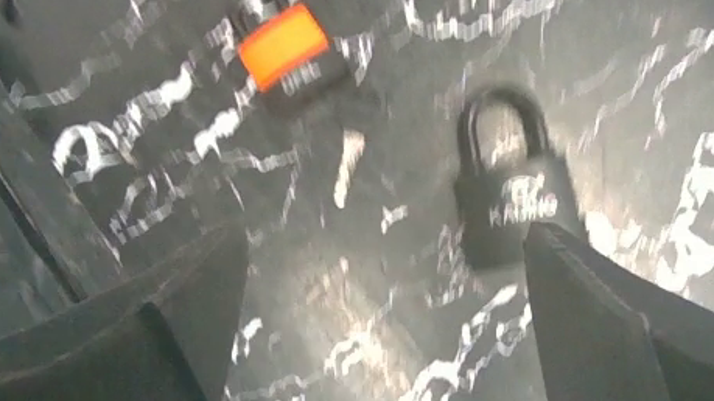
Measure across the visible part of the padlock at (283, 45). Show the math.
True size ~ 4.3 cm
Endpoints: (246, 69), (319, 24)
Apparent size = sqrt((319 - 246)**2 + (69 - 24)**2) = 86 px
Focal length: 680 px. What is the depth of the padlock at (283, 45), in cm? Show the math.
Depth = focal length * true size / apparent size = 680 * 4.3 / 86 = 34.0 cm
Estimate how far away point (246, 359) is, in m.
0.347
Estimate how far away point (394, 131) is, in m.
0.350
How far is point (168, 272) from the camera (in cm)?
11.2
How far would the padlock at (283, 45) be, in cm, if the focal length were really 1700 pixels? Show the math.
Depth = focal length * true size / apparent size = 1700 * 4.3 / 86 = 85.0 cm
